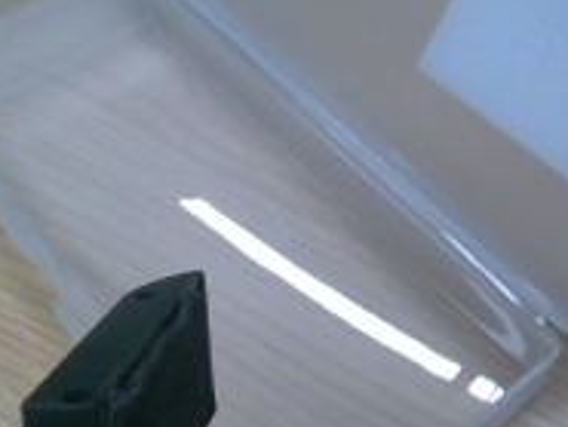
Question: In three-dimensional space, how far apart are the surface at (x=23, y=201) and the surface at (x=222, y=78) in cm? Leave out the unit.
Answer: 6.6

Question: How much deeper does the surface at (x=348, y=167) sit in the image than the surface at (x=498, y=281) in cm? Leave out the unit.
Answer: 3.0

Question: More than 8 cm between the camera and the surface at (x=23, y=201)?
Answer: yep

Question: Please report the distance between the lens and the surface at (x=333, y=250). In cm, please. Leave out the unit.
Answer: 16.4

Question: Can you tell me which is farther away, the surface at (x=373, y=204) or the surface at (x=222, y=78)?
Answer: surface at (x=222, y=78)

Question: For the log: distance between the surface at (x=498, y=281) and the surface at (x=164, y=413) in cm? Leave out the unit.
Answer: 9.4

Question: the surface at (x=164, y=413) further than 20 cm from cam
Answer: nope

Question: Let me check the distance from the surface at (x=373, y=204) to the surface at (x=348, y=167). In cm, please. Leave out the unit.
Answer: 1.4

